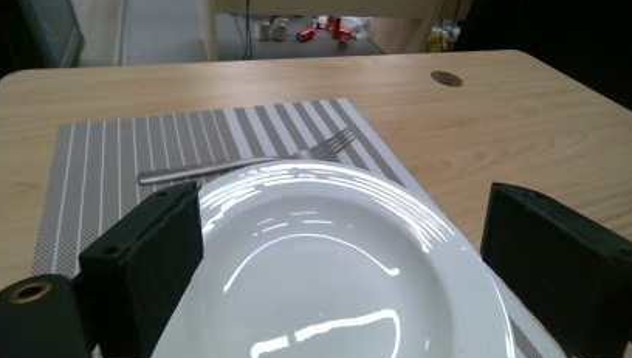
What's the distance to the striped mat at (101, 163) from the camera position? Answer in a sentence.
The range from the camera to the striped mat at (101, 163) is 28 cm.
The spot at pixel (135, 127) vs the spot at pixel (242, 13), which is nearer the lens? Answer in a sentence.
Between the spot at pixel (135, 127) and the spot at pixel (242, 13), the one closer to the camera is the spot at pixel (135, 127).
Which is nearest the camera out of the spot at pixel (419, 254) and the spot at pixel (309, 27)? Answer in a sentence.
Checking the spot at pixel (419, 254) against the spot at pixel (309, 27), the one with less depth is the spot at pixel (419, 254).
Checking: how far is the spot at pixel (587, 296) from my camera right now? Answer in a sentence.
The camera is separated from the spot at pixel (587, 296) by 7 cm.
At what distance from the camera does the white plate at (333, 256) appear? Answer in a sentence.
The depth at the white plate at (333, 256) is 24 cm.
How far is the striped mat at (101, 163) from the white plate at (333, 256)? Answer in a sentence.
The direct distance between the striped mat at (101, 163) and the white plate at (333, 256) works out to 21 cm.
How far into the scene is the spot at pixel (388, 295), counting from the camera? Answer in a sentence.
The distance between the lens and the spot at pixel (388, 295) is 22 cm.
